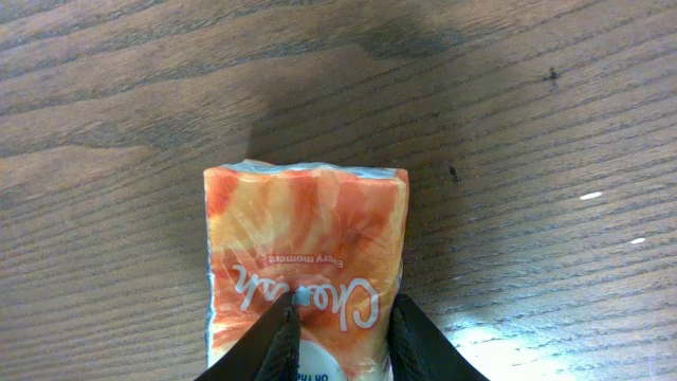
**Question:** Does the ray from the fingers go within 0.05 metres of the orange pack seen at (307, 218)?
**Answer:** Yes.

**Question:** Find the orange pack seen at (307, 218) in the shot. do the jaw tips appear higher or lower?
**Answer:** Lower.

